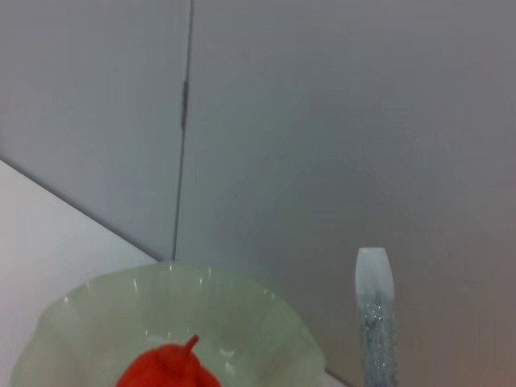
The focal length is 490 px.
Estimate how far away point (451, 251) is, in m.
0.36
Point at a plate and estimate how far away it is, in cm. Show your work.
Position in the image: (73, 323)
Edges: (37, 324), (303, 324)
Apparent size = 303 - 37 = 266 px
Actual size: about 20.8 cm
Depth = focal length * actual size / apparent size = 490 * 20.8 / 266 = 38.3 cm
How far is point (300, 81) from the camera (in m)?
0.40
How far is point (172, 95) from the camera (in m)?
0.49
